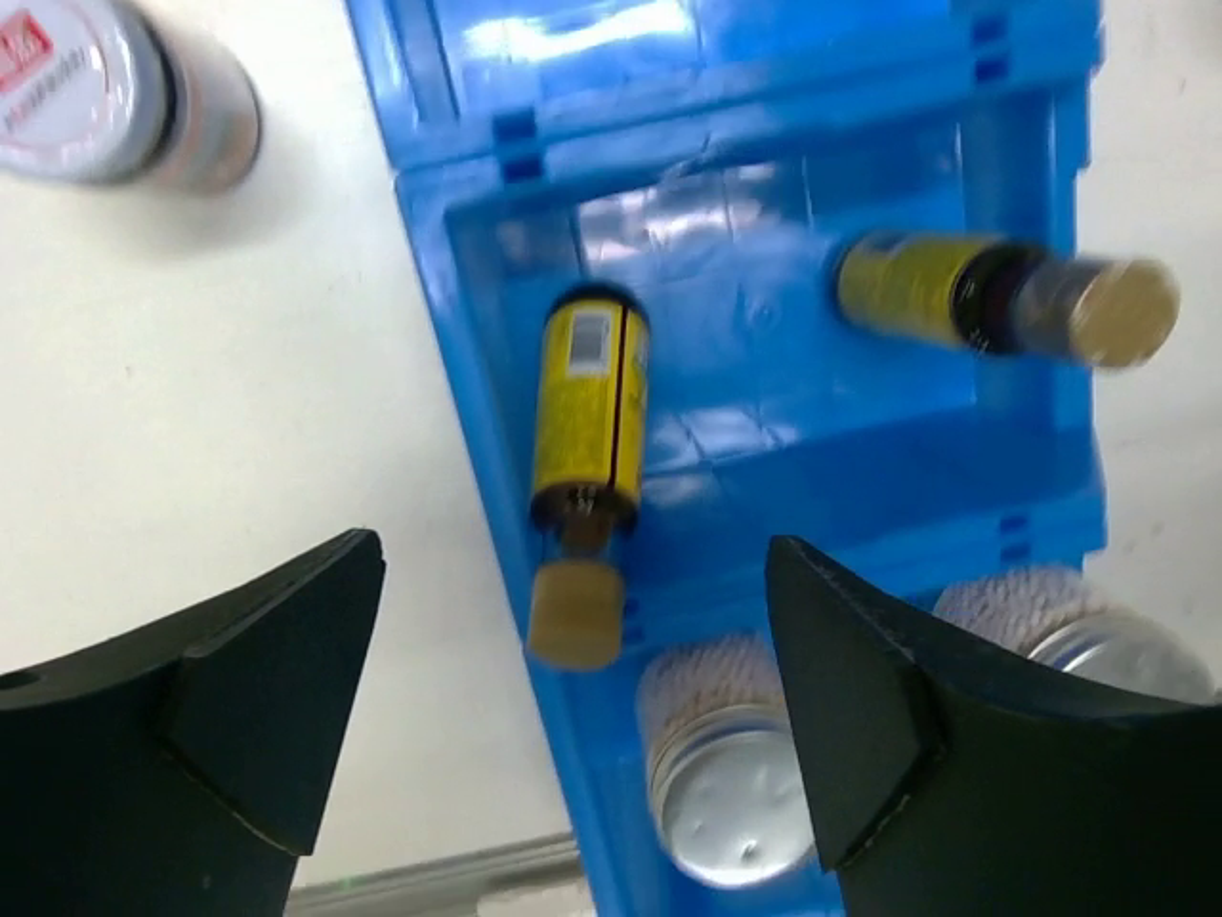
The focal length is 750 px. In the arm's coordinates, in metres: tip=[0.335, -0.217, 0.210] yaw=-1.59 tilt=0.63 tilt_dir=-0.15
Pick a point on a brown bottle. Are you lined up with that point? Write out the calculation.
Brown bottle: pixel (590, 432)
Going straight down, the gripper lands at: (552, 432)
Offset right in the image ≈ 0.013 m
Offset up in the image ≈ 0.001 m
Image right, in the arm's axes = (cos(yaw), sin(yaw)) = (cos(-1.59), sin(-1.59)) = (-0.019, -1.000)
Image up, in the arm's axes = (-sin(yaw), cos(yaw)) = (1.000, -0.019)
Move = offset right × image right + offset up × image up = 0.013 × (-0.019, -1.000) + 0.001 × (1.000, -0.019) = (0.001, -0.013) m
New position = tip + move = (0.335, -0.217) + (0.001, -0.013) = (0.336, -0.230) m
Distance to move = √(0.001² + (-0.013)²) = 0.013 m
Lined up (within 0.02 m)? 0.013 < 0.02, so yes
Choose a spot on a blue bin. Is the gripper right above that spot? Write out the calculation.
Blue bin: pixel (484, 354)
Going straight down, the gripper lands at: (552, 432)
Offset right in the image ≈ -0.022 m
Offset up in the image ≈ 0.029 m
Image right, in the arm's axes = (cos(yaw), sin(yaw)) = (cos(-1.59), sin(-1.59)) = (-0.019, -1.000)
Image up, in the arm's axes = (-sin(yaw), cos(yaw)) = (1.000, -0.019)
Move = offset right × image right + offset up × image up = -0.022 × (-0.019, -1.000) + 0.029 × (1.000, -0.019) = (0.029, 0.021) m
New position = tip + move = (0.335, -0.217) + (0.029, 0.021) = (0.364, -0.196) m
Distance to move = √(0.029² + 0.021²) = 0.036 m
Lined up (within 0.02 m)? 0.036 ≥ 0.02, so no
